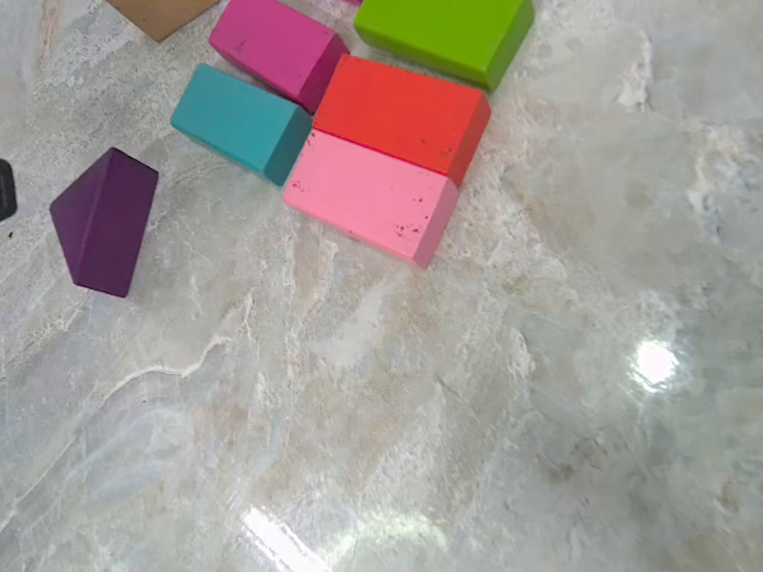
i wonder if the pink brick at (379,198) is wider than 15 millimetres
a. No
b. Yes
b. Yes
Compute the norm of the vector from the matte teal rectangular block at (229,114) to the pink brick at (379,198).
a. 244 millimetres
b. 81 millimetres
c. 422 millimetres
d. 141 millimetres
b. 81 millimetres
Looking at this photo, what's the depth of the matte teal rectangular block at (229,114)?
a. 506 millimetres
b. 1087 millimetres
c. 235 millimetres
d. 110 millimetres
c. 235 millimetres
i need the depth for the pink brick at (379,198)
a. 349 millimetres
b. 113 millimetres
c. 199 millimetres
c. 199 millimetres
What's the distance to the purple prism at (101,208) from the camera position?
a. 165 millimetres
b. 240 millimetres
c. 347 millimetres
b. 240 millimetres
